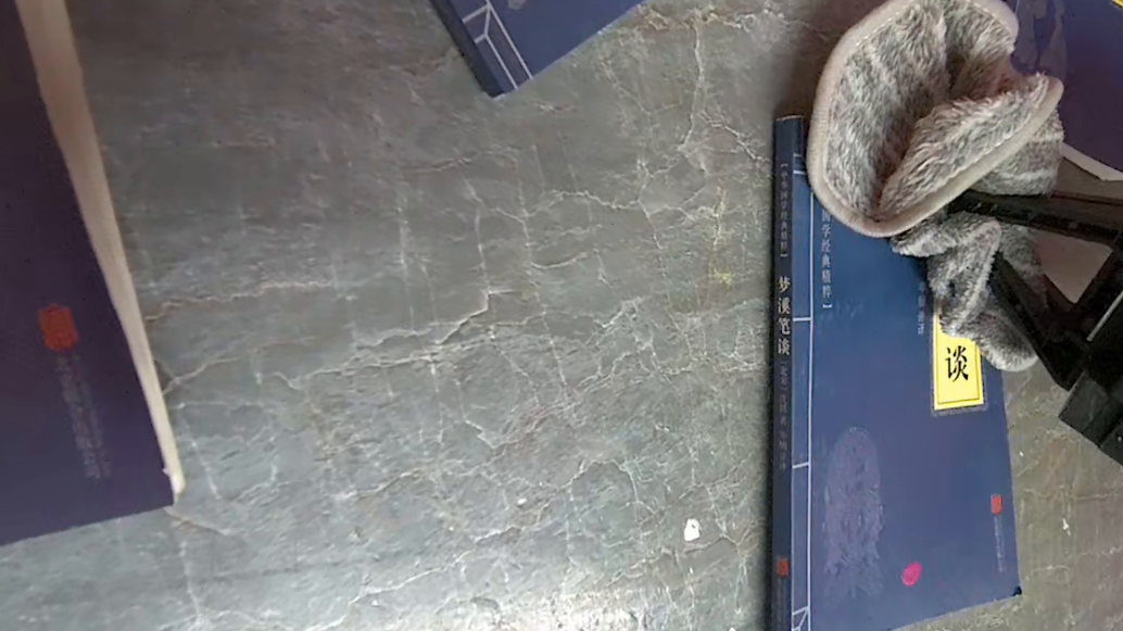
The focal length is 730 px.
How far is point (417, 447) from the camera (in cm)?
20.0
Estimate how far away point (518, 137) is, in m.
0.213
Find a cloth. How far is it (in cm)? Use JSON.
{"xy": [932, 124], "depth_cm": 25.3}
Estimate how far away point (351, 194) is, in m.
0.188
